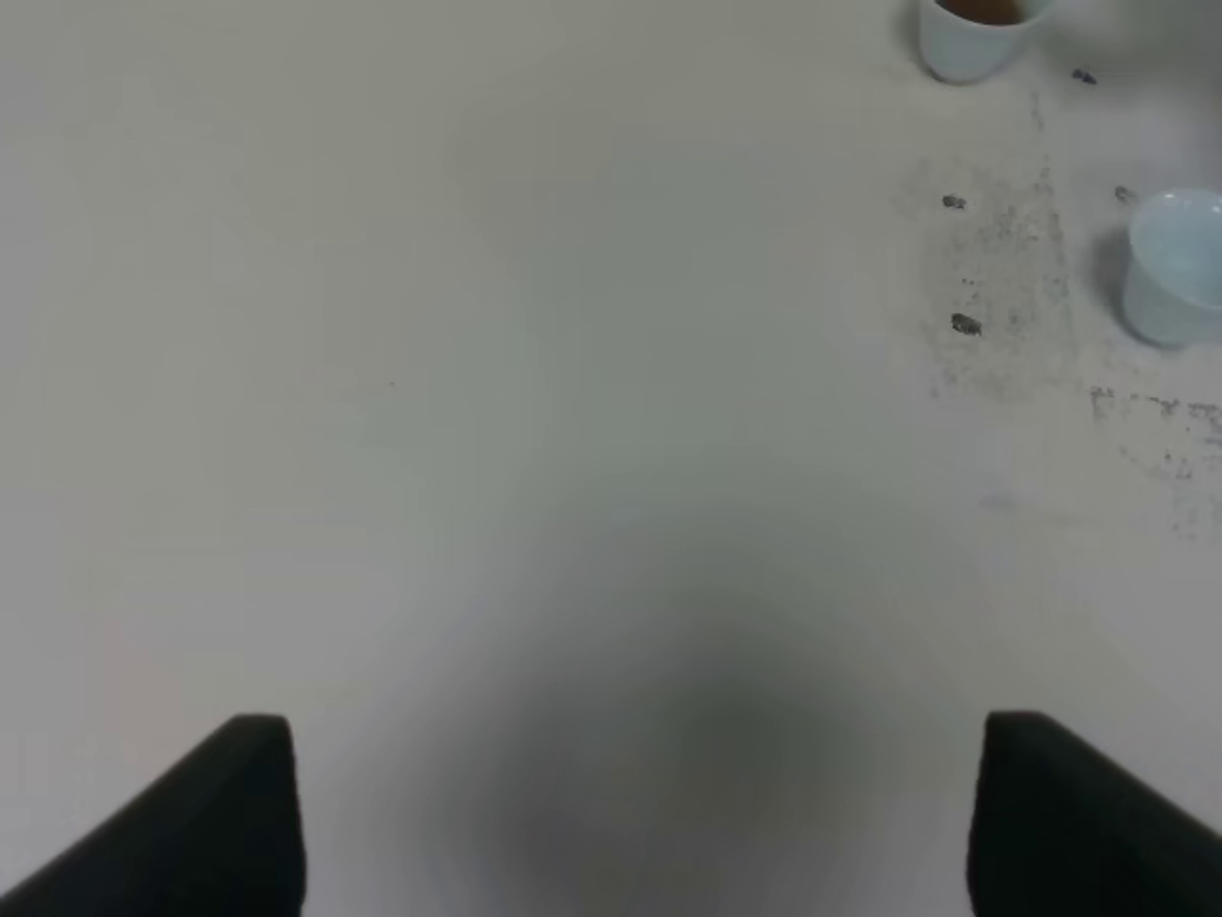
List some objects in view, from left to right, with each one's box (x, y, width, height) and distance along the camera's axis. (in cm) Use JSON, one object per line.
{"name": "white cup", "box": [918, 0, 134, 84], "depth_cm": 46.4}
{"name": "white cup", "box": [1123, 189, 99, 159], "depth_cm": 38.7}

